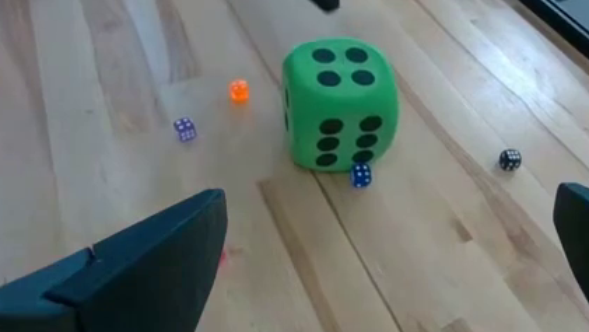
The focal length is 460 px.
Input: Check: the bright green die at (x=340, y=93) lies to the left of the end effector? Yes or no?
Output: yes
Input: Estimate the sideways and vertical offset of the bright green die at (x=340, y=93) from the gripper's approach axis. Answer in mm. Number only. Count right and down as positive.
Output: (-24, 28)
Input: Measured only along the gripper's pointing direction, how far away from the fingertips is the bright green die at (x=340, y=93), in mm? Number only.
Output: 210
